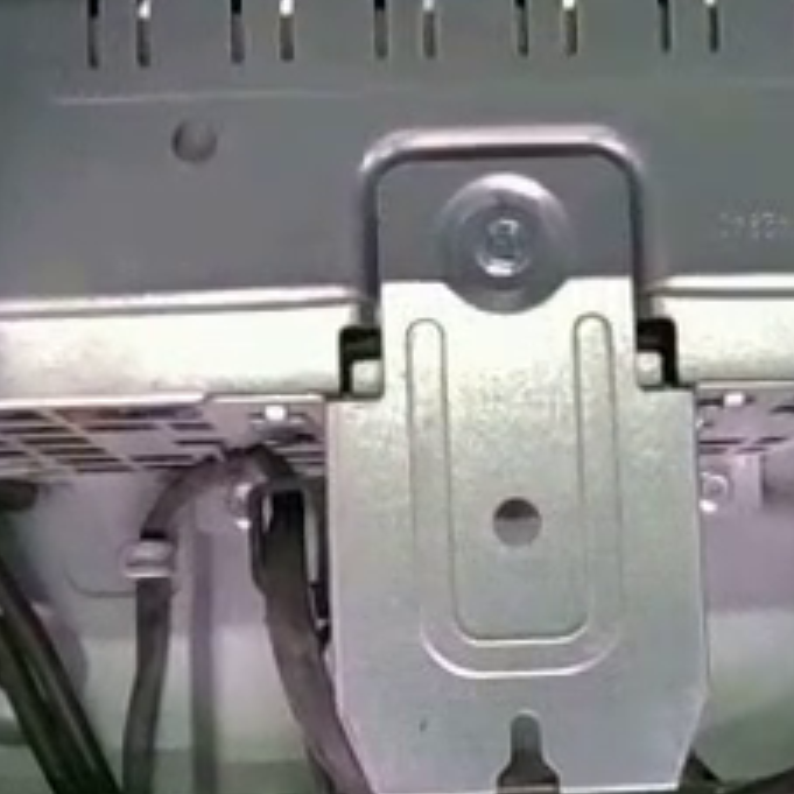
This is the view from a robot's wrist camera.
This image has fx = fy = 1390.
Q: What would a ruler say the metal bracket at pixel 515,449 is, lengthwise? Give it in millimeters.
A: 81
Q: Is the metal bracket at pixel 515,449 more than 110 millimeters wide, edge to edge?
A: No
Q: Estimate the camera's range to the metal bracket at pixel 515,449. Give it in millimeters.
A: 181
